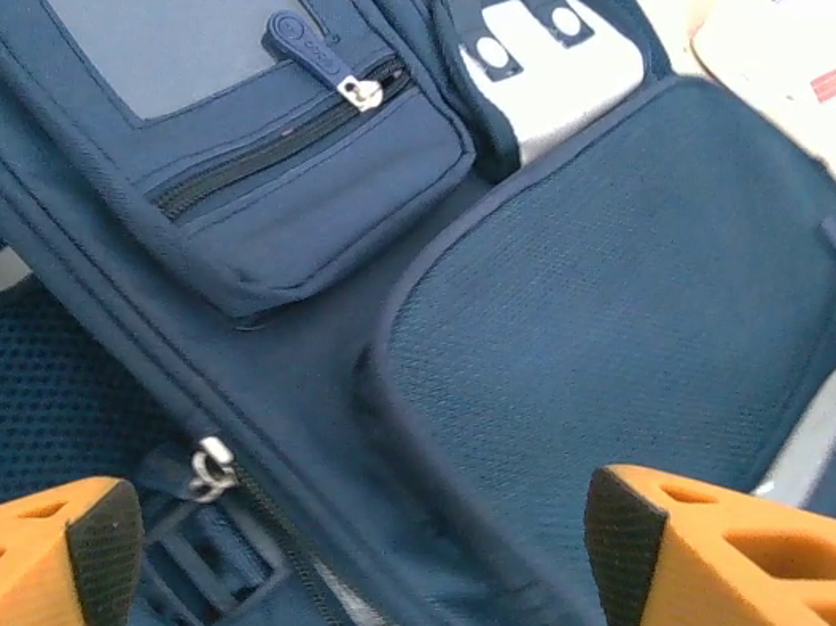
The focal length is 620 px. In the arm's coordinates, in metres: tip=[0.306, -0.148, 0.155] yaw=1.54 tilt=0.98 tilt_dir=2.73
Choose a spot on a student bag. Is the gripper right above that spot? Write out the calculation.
Student bag: pixel (566, 325)
Going straight down, the gripper lands at: (226, 516)
Offset right in the picture ≈ 0.088 m
Offset up in the picture ≈ 0.053 m
Picture right, in the arm's axes = (cos(yaw), sin(yaw)) = (cos(1.54), sin(1.54)) = (0.031, 1.000)
Picture up, in the arm's axes = (-sin(yaw), cos(yaw)) = (-1.000, 0.031)
Move = offset right × picture right + offset up × picture up = 0.088 × (0.031, 1.000) + 0.053 × (-1.000, 0.031) = (-0.050, 0.090) m
Goal = tip + move = (0.306, -0.148) + (-0.050, 0.090) = (0.256, -0.058) m
Distance to move = √((-0.050)² + 0.090²) = 0.103 m
Lined up (within 0.02 m)? 0.103 ≥ 0.02, so no
